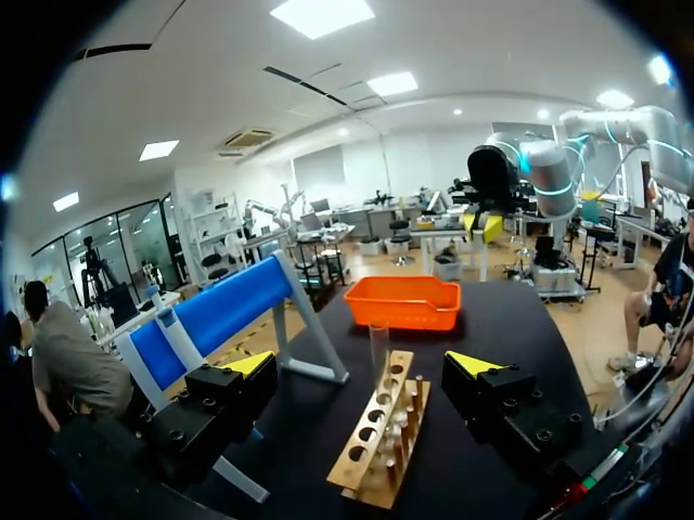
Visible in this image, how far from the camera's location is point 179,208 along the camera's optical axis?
3.441 meters

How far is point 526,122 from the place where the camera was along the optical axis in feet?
10.803

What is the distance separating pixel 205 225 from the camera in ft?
12.983

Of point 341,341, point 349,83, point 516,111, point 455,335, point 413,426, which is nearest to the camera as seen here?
point 413,426

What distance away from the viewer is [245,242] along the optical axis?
9.238ft

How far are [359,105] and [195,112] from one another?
2531mm

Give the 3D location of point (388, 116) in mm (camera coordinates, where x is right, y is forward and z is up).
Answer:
(572, 3573, 2889)

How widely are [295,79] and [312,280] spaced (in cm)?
240.8

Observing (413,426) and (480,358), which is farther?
(480,358)

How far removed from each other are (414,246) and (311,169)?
12.547 ft

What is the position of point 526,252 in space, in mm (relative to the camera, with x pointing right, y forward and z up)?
(2508, 2760, 268)

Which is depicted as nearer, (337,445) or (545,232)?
(337,445)

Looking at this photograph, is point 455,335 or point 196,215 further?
point 196,215

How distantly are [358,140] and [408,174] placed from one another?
1.562 m

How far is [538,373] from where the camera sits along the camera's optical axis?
30.8 centimetres

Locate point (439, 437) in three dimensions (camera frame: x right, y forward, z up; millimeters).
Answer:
(123, 265, -252)

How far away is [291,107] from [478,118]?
373.2cm

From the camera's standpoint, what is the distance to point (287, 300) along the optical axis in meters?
2.787

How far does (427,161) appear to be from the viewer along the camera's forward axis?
4.651m

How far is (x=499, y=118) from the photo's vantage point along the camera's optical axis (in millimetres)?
3365

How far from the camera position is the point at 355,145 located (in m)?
5.197

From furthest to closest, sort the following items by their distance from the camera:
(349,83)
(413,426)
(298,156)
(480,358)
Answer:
(298,156), (349,83), (480,358), (413,426)

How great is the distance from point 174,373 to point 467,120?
5544 mm
